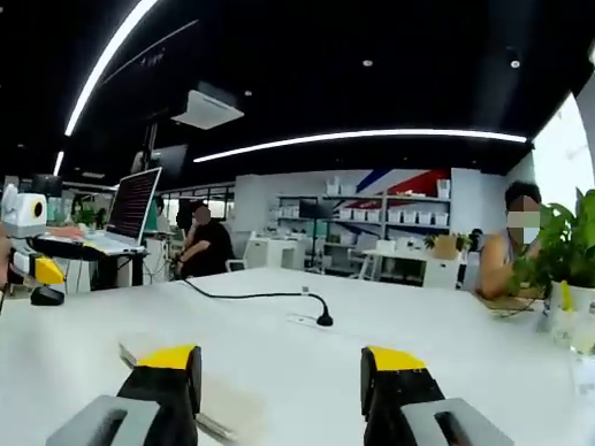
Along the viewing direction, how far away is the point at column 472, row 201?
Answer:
3.822 meters
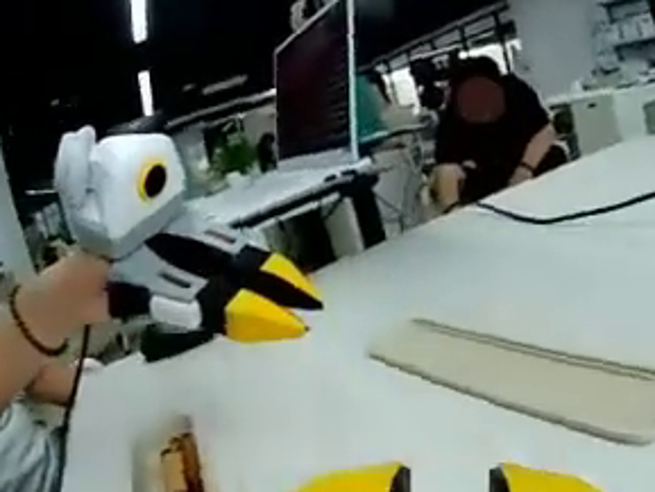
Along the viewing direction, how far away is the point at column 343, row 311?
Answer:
0.472 meters
